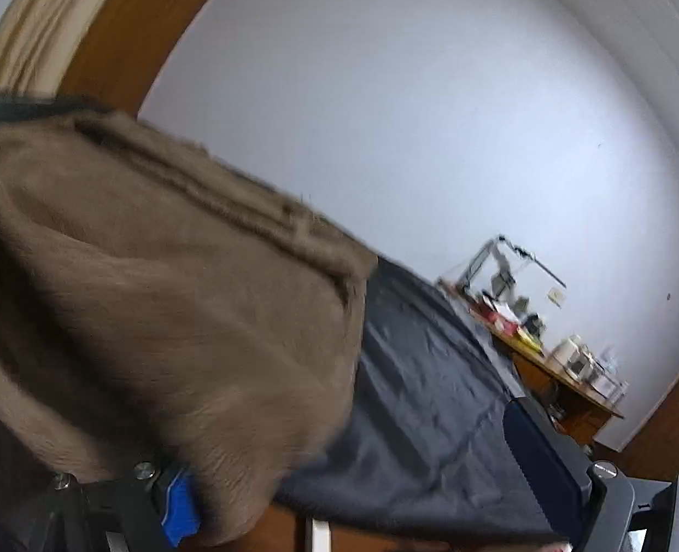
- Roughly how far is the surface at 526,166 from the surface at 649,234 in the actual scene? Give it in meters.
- approx. 1.33 m
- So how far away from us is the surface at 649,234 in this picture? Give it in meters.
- approx. 1.83 m
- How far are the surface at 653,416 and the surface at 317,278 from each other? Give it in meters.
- approx. 4.18 m
